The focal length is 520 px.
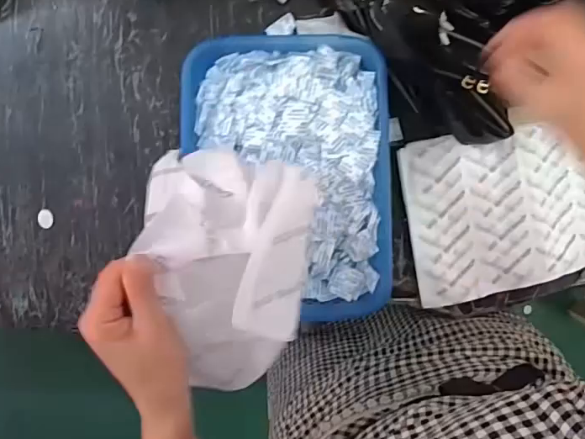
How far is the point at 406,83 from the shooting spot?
0.605 meters

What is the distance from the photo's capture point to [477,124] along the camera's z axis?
1.884 feet

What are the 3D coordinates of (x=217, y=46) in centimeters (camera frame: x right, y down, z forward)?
(-9.2, -20.0, 58.2)

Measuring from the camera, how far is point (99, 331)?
13.09 inches

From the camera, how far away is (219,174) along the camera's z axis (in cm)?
38.6

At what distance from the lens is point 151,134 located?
673 mm

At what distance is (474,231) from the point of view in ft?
2.120

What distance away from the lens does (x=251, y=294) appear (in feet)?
1.122

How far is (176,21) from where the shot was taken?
658 millimetres

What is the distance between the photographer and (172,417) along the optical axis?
1.149 ft

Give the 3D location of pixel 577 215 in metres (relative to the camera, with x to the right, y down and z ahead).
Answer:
(0.386, 0.008, 0.633)

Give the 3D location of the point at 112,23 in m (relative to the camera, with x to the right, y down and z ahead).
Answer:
(-0.261, -0.263, 0.659)

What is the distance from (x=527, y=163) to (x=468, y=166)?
79mm
